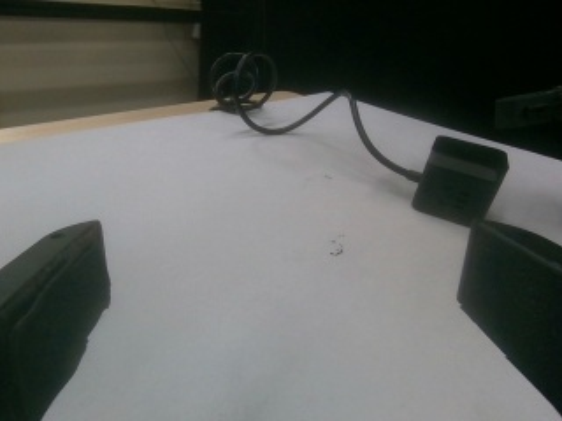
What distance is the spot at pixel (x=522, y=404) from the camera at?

~195 mm

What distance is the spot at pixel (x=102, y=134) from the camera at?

~406 mm

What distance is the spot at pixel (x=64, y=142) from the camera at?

~374 mm

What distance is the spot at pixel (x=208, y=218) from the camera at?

~294 mm

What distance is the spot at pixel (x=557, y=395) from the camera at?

~70 mm

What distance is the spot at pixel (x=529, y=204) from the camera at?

~401 mm

